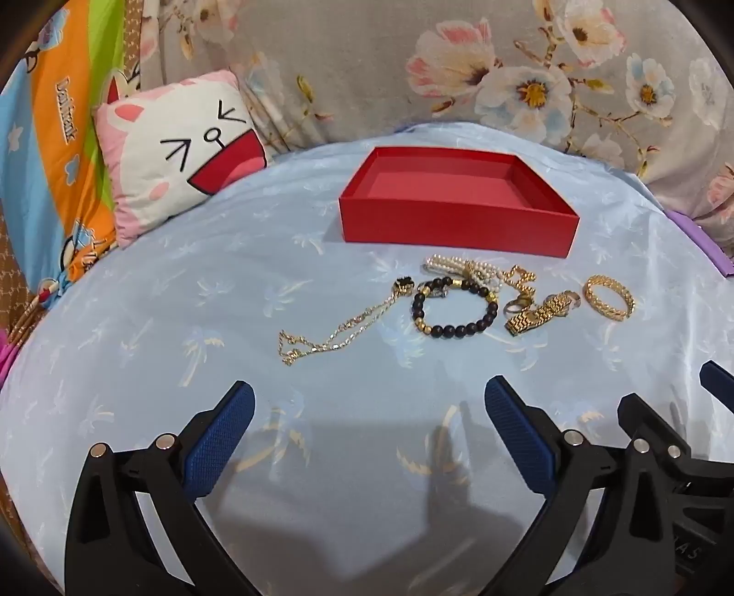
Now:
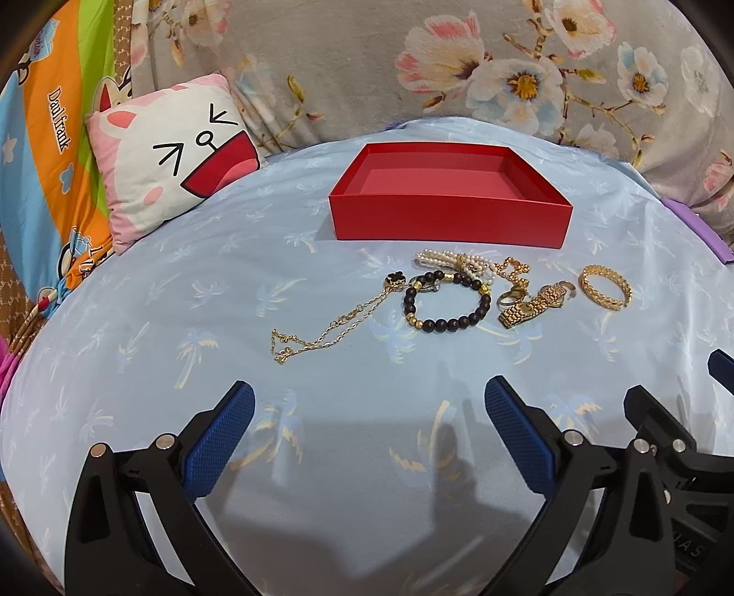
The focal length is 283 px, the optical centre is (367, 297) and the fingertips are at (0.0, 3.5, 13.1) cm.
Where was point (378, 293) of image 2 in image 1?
[386, 297]
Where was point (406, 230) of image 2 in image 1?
[414, 235]
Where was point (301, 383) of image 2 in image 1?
[307, 385]
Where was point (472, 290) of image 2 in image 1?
[480, 297]
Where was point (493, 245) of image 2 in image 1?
[501, 252]
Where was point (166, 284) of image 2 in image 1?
[170, 280]
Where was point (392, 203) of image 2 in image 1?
[403, 208]
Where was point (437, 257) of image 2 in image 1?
[446, 263]
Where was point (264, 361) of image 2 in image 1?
[272, 361]
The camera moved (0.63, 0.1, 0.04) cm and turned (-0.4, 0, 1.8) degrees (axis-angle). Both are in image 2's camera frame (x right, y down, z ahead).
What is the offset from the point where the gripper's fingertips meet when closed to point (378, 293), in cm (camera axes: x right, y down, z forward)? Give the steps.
Same point in image 1: (386, 297)
Lens distortion: small
Corrected for the turn = (386, 297) rotated by (0.4, 0, -1.8) degrees = (386, 294)
Parallax in x = 386 − 378 = 8 px, too small to triangulate
Depth ≈ 21.5 cm
Right of the camera = (x − centre x) × depth ÷ focal length = (378 − 367) × 21.5 ÷ 283 = 0.8 cm
Down from the camera = (y − centre y) × depth ÷ focal length = (293 − 297) × 21.5 ÷ 283 = -0.3 cm
From the fingertips = (right, down, depth) − fingertips = (0.8, -0.3, 21.5) − (0.0, 3.5, 13.1) = (0.8, -3.8, 8.4) cm
Between the fingers? no
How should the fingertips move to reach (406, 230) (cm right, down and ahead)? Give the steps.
Same point in image 1: (414, 235)
Lens distortion: small
Corrected for the turn = (414, 235) rotated by (0.4, 0, -1.8) degrees = (412, 231)
Parallax in x = 412 − 406 = 6 px, too small to triangulate
Depth ≈ 26.3 cm
Right of the camera ≈ 3.8 cm
Down from the camera ≈ -6.4 cm
From the fingertips = (right, down, depth) − fingertips = (3.8, -6.4, 26.3) − (0.0, 3.5, 13.1) = (3.8, -9.9, 13.2) cm
Between the fingers? no
